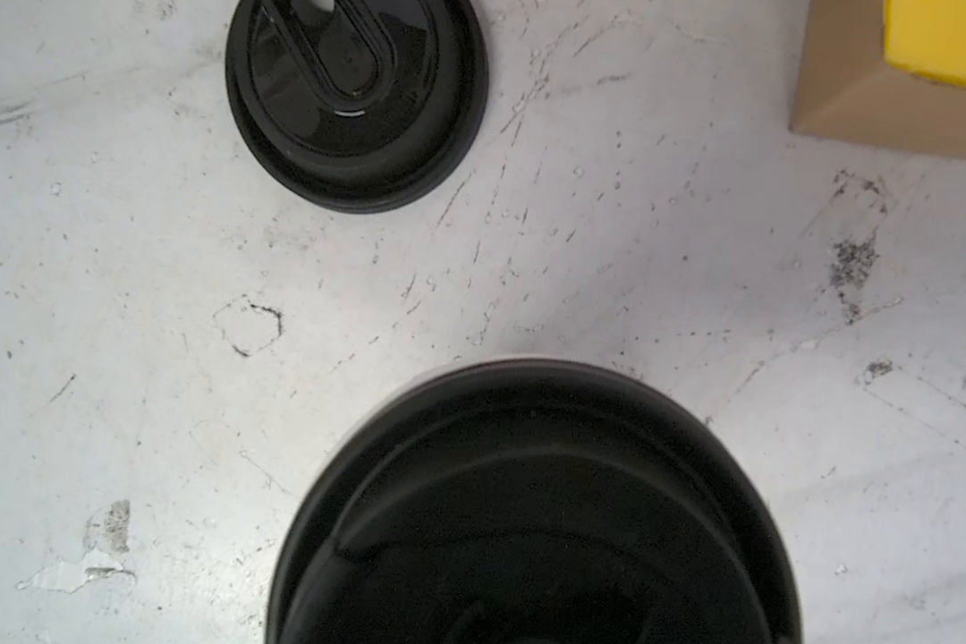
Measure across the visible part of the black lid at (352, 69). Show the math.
True size ≈ 8.4 cm
Opposite edges: (225, 69), (486, 69)
Size in pixels = 486 − 225 = 261 px
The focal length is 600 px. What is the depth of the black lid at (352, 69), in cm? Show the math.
Depth = focal length × true size ÷ size in pixels = 600 × 8.4 ÷ 261 = 19.3 cm
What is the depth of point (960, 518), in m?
0.21
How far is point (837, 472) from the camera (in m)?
0.21
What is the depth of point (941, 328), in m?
0.21
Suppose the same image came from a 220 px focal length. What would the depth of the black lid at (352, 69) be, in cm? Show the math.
Depth = focal length × true size ÷ size in pixels = 220 × 8.4 ÷ 261 = 7.1 cm
